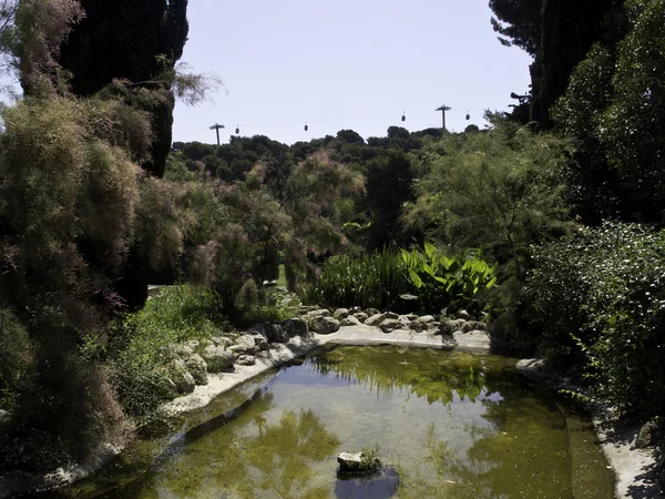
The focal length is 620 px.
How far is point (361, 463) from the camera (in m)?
5.375
